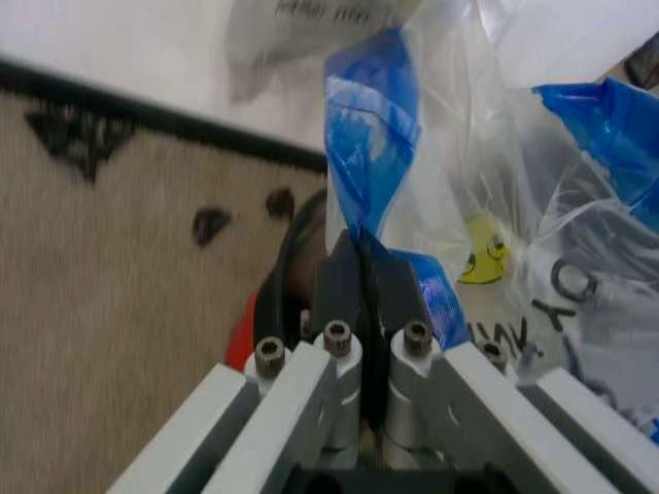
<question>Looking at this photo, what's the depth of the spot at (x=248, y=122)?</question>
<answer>approximately 57.9 cm</answer>
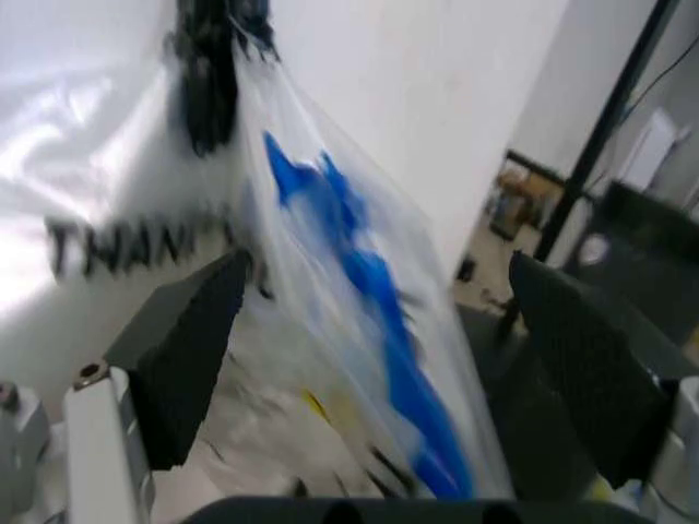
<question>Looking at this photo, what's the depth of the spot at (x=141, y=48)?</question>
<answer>approximately 27.3 cm</answer>
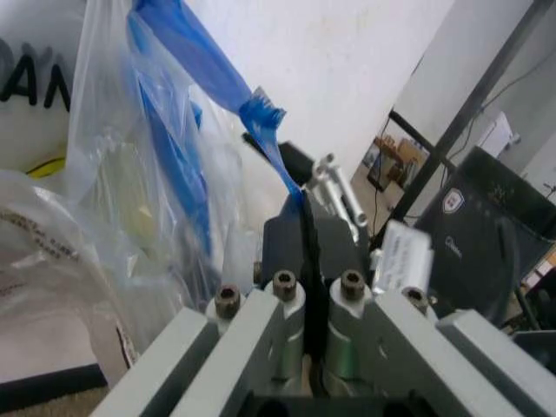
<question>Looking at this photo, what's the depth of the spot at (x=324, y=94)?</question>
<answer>approximately 45.6 cm</answer>
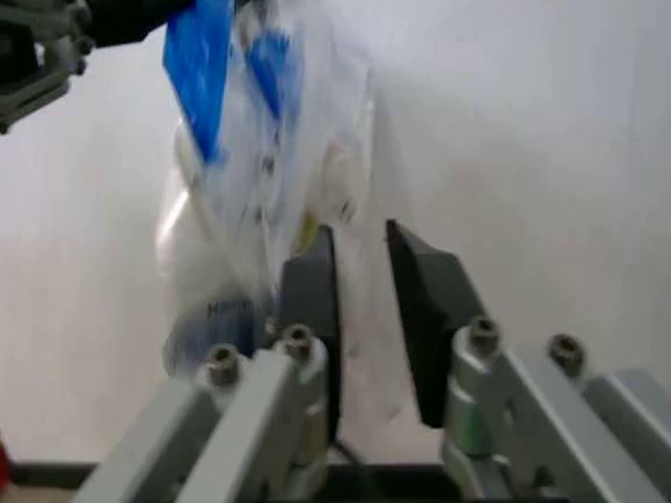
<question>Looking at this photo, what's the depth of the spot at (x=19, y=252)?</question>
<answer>approximately 62.9 cm</answer>
